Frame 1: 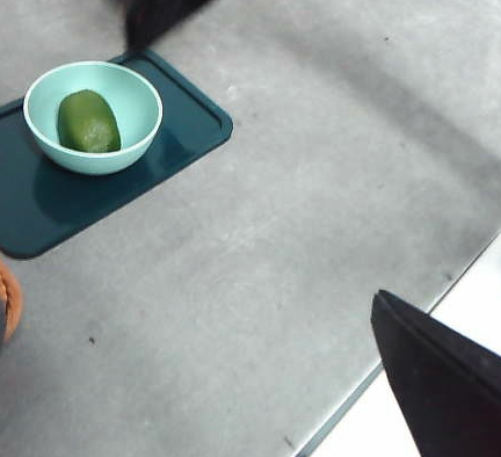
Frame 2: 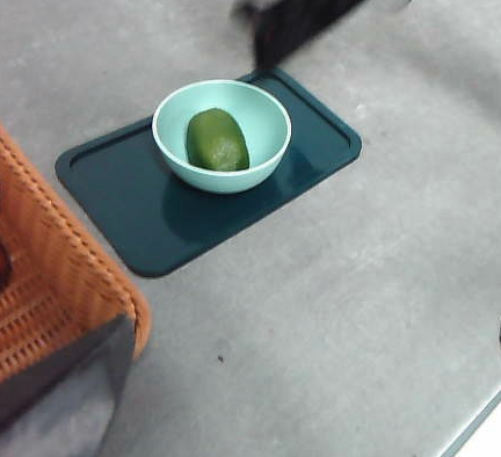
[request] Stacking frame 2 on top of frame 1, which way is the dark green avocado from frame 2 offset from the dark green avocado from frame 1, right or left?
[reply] right
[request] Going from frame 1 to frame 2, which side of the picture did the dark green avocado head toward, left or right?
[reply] right
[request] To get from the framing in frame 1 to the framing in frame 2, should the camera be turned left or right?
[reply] left
